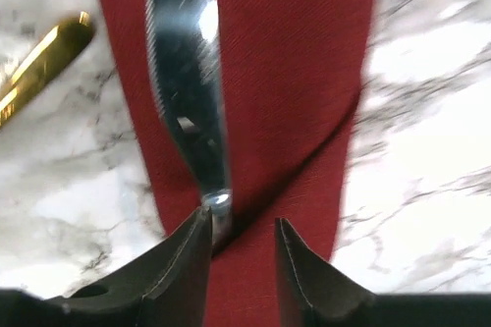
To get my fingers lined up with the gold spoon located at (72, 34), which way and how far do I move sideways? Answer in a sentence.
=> With respect to the gripper tips, the lateral displacement of the gold spoon is 5.5 cm left.
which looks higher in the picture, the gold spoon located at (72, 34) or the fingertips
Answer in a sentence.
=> In the picture, the gold spoon located at (72, 34) appears higher than the fingertips.
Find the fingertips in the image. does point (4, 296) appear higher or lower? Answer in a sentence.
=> In the image, point (4, 296) appears lower than the fingertips.
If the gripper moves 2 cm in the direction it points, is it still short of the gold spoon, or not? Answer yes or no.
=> yes
